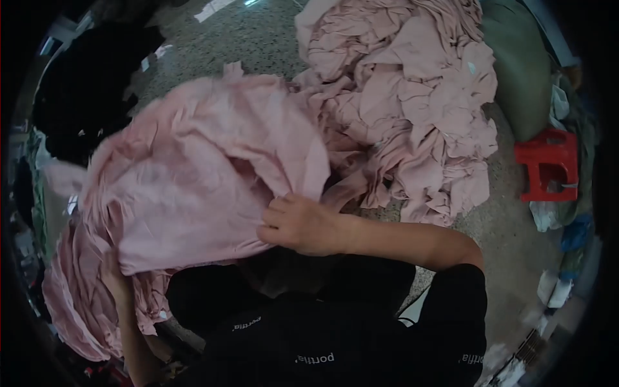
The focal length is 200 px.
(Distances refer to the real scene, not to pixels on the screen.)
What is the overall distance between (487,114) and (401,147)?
0.705 m

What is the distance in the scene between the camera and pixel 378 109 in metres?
0.481

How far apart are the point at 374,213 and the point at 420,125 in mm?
326

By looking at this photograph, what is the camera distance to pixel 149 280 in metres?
0.424

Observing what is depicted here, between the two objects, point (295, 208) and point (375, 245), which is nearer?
point (375, 245)

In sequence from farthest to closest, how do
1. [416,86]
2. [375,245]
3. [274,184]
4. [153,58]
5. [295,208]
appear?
1. [153,58]
2. [416,86]
3. [274,184]
4. [295,208]
5. [375,245]

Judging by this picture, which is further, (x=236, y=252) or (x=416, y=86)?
(x=416, y=86)

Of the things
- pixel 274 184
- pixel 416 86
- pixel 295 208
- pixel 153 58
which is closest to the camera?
pixel 295 208

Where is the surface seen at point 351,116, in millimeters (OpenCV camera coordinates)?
(123, -197, 498)

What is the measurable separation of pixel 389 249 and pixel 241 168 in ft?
1.051

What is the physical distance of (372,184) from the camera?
552 mm

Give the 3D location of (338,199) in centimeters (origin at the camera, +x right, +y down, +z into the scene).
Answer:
(10.0, 2.9, 60.4)

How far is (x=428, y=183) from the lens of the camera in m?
0.494

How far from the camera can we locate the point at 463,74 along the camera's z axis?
1.295 ft

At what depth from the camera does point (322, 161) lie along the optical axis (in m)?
0.331

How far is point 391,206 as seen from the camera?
2.105ft

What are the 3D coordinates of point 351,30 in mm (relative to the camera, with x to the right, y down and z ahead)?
(111, -385, 357)

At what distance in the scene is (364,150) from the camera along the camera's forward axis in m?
0.571

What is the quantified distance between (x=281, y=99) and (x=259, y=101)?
49mm

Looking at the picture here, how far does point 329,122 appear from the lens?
1.814ft

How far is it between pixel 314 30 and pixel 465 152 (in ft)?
1.918

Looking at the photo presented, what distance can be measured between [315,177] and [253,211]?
0.115 meters

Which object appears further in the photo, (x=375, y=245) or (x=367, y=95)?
(x=367, y=95)
